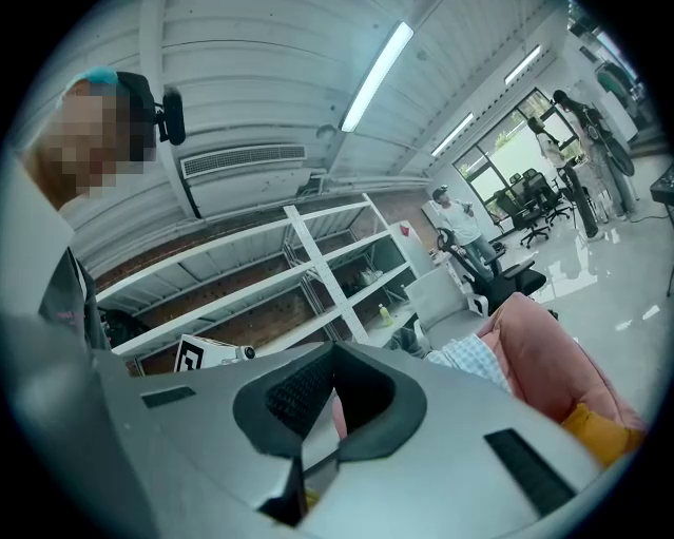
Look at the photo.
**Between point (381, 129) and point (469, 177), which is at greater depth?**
point (469, 177)

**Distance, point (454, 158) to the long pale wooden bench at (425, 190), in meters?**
I don't see a long pale wooden bench.

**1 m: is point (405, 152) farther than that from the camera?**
yes

